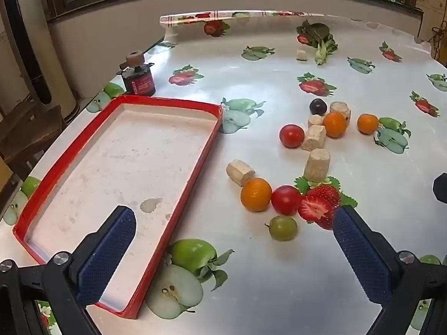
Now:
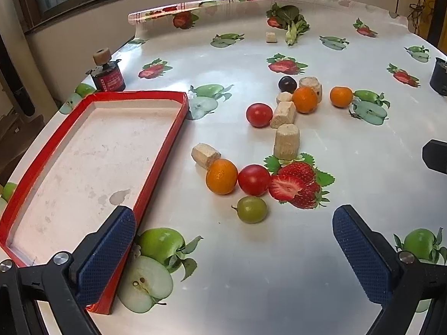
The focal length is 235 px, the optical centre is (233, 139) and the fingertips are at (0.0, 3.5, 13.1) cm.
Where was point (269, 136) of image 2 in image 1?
[300, 157]
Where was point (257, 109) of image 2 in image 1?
[290, 130]
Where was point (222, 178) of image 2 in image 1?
[258, 196]
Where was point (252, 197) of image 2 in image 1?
[284, 216]
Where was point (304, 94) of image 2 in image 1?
[334, 119]
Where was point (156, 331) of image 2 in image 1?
out of view
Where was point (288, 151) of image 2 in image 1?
[318, 174]
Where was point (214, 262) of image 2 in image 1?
[244, 274]
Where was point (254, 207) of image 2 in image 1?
[286, 226]
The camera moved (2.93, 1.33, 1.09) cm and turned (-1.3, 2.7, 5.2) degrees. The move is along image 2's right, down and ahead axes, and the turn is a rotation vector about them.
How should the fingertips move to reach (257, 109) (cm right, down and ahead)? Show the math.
Match in image 1: (290, 130)
Lens distortion: too large to triangulate
Depth ≈ 29.5 cm
Right of the camera = (x - centre x) · depth / focal length = (257 - 233) · 29.5 / 235 = 3.0 cm
Down from the camera = (y - centre y) · depth / focal length = (109 - 139) · 29.5 / 235 = -3.8 cm
From the fingertips = (right, down, depth) - fingertips = (3.0, -3.8, 29.5) - (0.0, 3.5, 13.1) = (3.0, -7.3, 16.4) cm
Would closing now pinch that exact spot? no
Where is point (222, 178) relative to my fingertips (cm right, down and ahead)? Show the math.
Match in image 1: (258, 196)
Lens distortion: small
Corrected for the turn = (258, 196) rotated by (1.3, -2.7, -5.2) degrees = (252, 188)
Shift in x = 252 - 222 = 30 px
Pixels from centre = 252 - 233 = 19 px
Depth = (focal length · move right - pixels from centre · move ahead) / shift = (235 · 2.93 - 19 · 1.09) / 30 = (688.55 - 20.71) / 30 = 667.84 / 30 = 22.3 cm
Right of the camera = (x - centre x) · depth / focal length = (222 - 233) · 22.3 / 235 = -1.0 cm
Down from the camera = (y - centre y) · depth / focal length = (178 - 139) · 22.3 / 235 = 3.7 cm
From the fingertips = (right, down, depth) - fingertips = (-1.0, 3.7, 22.3) - (0.0, 3.5, 13.1) = (-1.0, 0.2, 9.2) cm
Would closing now pinch that exact spot? no
